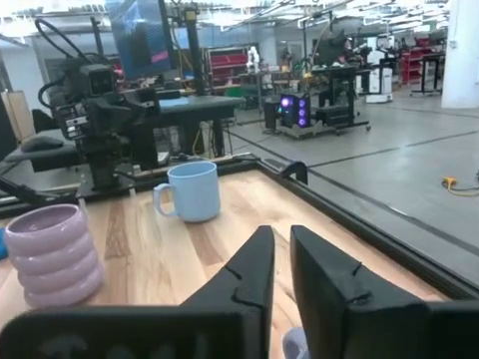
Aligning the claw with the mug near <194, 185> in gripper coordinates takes 105 mm to the left and 143 mm down.
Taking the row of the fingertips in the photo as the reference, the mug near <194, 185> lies above it.
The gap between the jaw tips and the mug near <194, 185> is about 445 mm.
